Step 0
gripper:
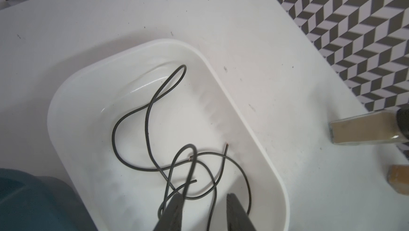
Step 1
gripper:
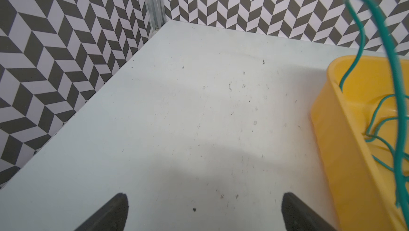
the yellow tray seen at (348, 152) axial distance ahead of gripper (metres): 0.06
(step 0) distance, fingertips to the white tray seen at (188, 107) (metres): 0.15
